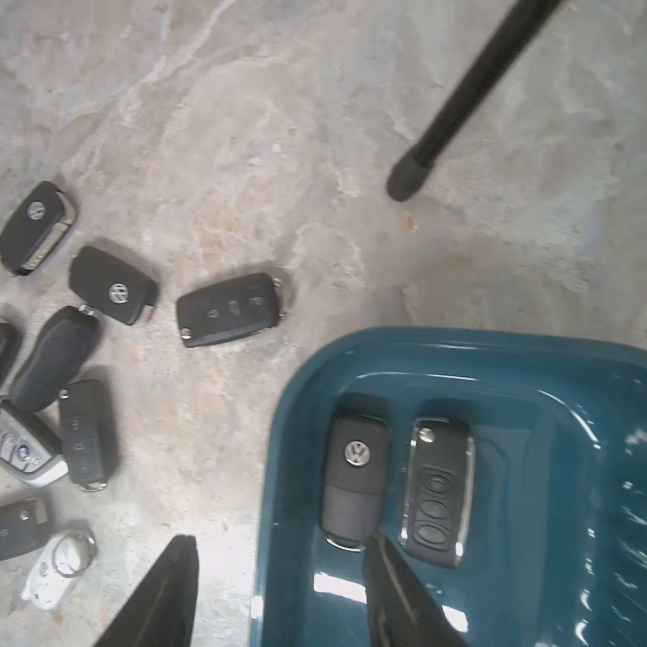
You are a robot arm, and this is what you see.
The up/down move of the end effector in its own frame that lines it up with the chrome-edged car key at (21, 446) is 9.2 centimetres down.
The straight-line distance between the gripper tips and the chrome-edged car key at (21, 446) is 25.2 centimetres.
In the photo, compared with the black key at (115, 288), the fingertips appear lower.
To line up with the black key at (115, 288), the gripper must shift left.
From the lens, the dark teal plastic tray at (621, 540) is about 16.8 centimetres away.
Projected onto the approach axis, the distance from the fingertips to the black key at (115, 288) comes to 16.8 centimetres.
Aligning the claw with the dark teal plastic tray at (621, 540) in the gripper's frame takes 16.0 centimetres right and 6.4 centimetres down.
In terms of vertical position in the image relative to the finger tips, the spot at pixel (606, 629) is further down.
